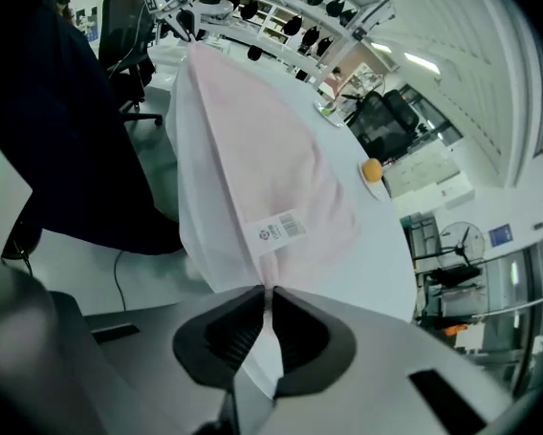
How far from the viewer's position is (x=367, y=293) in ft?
0.853

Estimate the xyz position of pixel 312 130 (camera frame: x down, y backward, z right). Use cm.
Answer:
(-25.1, -37.0, 11.8)

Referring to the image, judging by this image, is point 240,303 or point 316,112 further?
point 316,112

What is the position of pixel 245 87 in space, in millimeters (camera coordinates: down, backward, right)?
(-346, -302, -68)

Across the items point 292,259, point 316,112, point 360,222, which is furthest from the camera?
point 316,112

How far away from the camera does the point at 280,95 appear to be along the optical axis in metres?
0.379

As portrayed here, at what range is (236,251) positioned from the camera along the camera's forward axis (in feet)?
0.538

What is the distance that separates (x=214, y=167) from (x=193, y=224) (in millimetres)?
84

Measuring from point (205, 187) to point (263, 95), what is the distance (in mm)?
343

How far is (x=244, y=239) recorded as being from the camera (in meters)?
0.170

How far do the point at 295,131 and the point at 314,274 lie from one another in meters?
0.307

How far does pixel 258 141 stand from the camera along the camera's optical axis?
0.774 ft

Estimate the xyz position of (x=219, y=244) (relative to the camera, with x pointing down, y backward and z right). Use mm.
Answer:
(31, -161, -61)

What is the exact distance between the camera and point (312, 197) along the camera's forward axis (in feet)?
0.795

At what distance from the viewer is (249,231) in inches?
6.88

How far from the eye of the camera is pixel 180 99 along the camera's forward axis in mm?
202

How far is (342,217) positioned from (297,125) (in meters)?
0.253

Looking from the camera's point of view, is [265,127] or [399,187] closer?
[265,127]

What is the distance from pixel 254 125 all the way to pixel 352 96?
70.51 inches

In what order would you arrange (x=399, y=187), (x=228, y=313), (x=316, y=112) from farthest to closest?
(x=399, y=187) > (x=316, y=112) > (x=228, y=313)

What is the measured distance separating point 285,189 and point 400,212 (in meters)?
3.371

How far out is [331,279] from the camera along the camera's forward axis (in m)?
0.227
